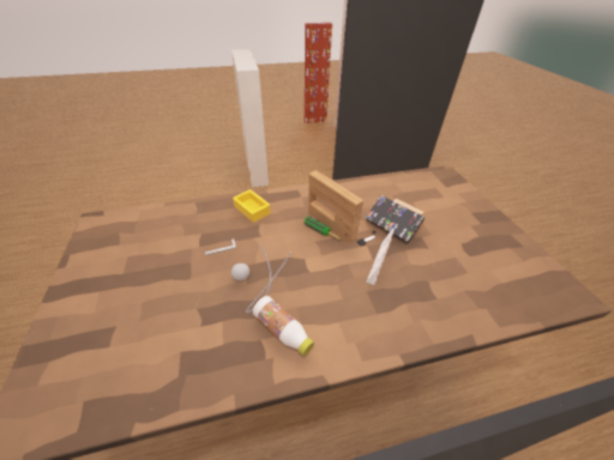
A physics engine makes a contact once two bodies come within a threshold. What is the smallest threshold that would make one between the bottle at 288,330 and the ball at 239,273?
Around 0.08 m.
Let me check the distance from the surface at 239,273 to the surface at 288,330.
Around 0.18 m.
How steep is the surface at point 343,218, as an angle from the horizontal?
Around 90°.
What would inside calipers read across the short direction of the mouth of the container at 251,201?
Around 0.05 m.
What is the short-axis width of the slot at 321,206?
Around 0.04 m.
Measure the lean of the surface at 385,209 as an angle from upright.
Around 55°.
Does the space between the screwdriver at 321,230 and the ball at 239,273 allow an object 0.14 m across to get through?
Yes.
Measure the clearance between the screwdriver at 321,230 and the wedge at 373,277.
Around 0.10 m.
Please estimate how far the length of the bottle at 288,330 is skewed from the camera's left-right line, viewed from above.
Around 43°.
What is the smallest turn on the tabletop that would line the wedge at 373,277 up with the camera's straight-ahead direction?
Around 24°.
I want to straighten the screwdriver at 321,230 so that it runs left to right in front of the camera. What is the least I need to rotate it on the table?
Around 39°.
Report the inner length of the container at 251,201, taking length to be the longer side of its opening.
Around 0.08 m.
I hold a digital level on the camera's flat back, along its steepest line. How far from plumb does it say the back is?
Around 43°.
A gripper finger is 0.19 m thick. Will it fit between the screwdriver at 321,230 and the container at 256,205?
No.
